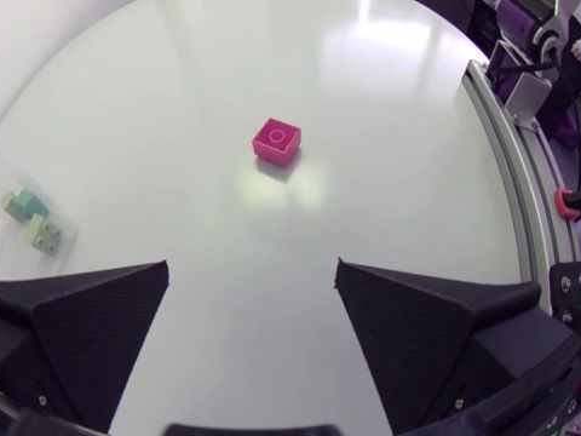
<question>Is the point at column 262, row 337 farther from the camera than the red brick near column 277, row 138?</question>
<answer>no</answer>
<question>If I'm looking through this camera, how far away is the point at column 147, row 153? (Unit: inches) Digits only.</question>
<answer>10</answer>
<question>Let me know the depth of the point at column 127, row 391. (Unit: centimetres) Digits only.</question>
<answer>16</answer>
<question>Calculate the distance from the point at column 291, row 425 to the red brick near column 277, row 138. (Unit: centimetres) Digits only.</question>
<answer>23</answer>
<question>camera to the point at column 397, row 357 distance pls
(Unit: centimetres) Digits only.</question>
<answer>7</answer>
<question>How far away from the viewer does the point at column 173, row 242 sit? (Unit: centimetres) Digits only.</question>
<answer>21</answer>
